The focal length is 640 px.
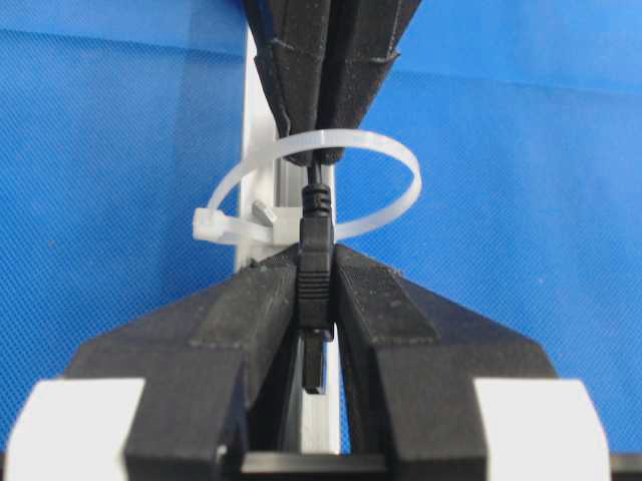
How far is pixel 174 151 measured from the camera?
0.23 metres

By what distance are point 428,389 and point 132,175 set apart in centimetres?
17.1

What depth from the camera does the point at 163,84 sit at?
0.24 metres

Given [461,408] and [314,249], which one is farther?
[314,249]

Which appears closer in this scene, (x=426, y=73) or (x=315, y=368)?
(x=315, y=368)

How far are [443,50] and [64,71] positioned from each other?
15.0cm

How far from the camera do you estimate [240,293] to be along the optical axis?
0.337ft

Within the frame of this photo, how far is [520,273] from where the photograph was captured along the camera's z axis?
22.1 cm

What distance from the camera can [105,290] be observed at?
19.9 cm

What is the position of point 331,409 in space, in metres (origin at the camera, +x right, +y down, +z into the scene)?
(0.006, 0.047, 0.174)

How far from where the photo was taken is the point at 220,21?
0.26 m

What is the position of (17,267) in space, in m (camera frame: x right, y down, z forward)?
(-0.091, 0.010, 0.199)

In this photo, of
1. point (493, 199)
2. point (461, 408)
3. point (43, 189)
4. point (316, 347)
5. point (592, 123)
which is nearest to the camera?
point (461, 408)

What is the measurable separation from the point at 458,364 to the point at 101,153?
0.18 metres

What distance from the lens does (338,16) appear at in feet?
0.44

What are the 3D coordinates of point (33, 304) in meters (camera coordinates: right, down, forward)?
(-0.084, 0.021, 0.194)

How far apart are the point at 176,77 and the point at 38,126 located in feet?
0.17

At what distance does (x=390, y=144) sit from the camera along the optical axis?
0.14 m

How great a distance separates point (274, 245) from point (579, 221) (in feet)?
0.40

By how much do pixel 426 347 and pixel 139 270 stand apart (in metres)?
0.15

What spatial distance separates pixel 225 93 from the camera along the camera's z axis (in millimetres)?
240

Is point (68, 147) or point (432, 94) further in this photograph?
point (432, 94)

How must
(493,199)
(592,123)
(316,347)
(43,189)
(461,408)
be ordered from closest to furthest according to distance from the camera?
(461,408) < (316,347) < (43,189) < (493,199) < (592,123)
